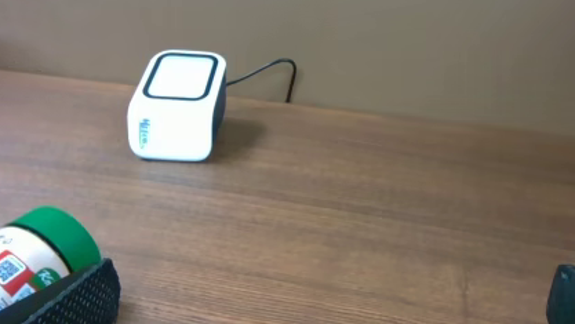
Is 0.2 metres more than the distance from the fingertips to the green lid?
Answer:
no
